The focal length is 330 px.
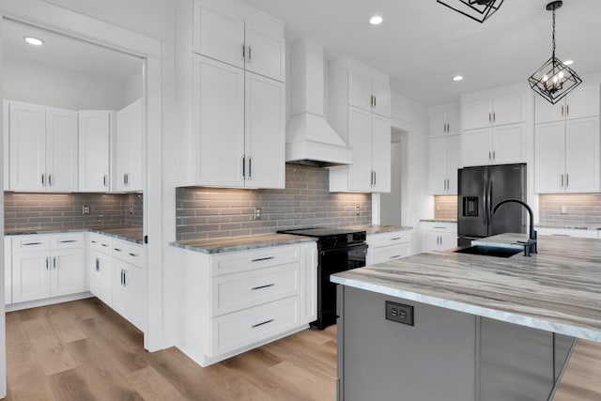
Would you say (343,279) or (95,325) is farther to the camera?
(95,325)

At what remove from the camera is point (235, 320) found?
2512mm

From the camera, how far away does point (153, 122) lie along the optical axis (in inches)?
104

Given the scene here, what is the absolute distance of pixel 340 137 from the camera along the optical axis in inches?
155

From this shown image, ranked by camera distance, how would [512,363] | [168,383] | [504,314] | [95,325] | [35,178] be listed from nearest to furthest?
[504,314], [512,363], [168,383], [95,325], [35,178]

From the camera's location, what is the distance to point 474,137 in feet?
16.9

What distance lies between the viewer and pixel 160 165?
2.69 metres

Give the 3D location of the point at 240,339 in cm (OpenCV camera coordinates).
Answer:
(-46, 107, 255)

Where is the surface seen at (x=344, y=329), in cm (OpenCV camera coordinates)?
(19, 57, 146)

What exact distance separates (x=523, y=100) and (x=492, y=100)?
40 centimetres

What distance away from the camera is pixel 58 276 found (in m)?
3.88

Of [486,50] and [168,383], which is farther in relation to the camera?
[486,50]

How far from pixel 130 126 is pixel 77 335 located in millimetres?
2285

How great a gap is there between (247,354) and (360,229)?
2.03 m

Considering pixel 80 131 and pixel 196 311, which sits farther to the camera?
pixel 80 131

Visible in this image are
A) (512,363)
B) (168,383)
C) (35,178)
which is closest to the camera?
(512,363)

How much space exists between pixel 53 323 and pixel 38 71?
2.93 metres

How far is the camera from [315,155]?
3.37m

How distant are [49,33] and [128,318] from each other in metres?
2.49

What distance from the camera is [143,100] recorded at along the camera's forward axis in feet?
8.68

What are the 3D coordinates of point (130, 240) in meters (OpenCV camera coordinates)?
(-1.52, 0.36, 2.97)

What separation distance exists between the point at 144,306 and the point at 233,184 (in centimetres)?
124

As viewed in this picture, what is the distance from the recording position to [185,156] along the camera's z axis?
264cm
